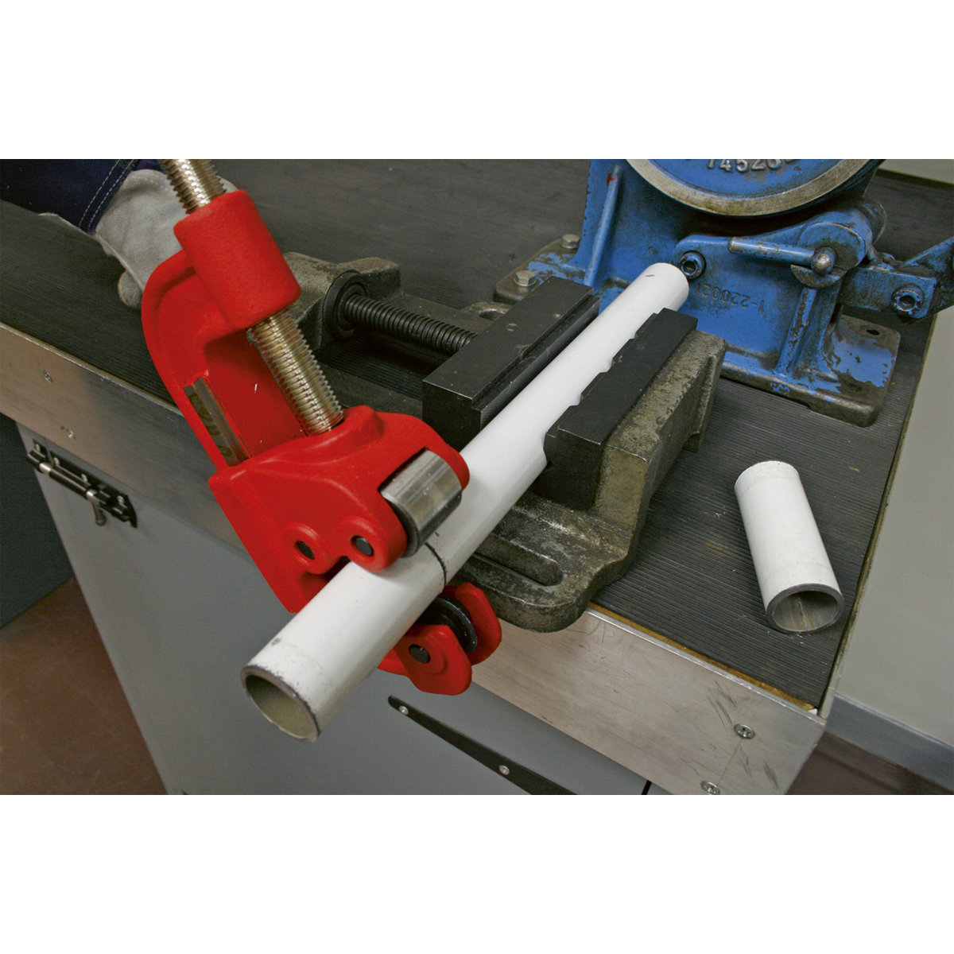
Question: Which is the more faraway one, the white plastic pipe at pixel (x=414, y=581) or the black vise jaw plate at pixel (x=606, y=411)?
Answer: It's the black vise jaw plate.

